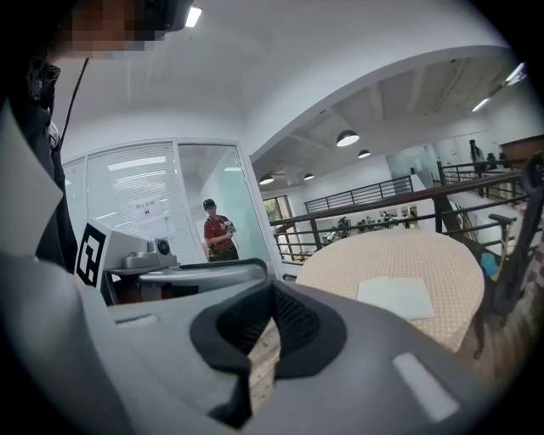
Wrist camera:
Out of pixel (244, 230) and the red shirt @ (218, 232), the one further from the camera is pixel (244, 230).
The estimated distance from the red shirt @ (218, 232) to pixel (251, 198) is 0.75 meters.
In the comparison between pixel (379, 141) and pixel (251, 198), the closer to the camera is pixel (251, 198).
